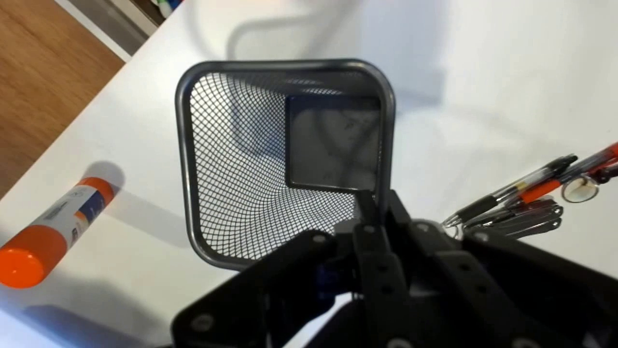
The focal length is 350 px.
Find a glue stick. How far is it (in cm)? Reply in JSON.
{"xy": [35, 249], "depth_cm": 19.2}
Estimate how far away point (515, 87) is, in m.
0.310
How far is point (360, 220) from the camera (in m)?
0.143
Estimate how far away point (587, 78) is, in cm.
31.8
